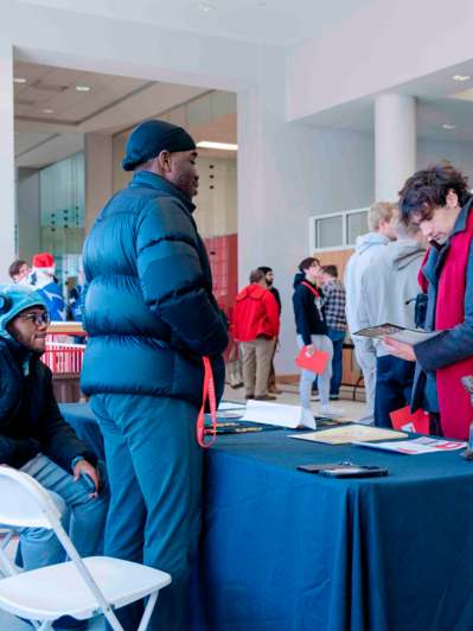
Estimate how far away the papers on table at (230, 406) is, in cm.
343.2
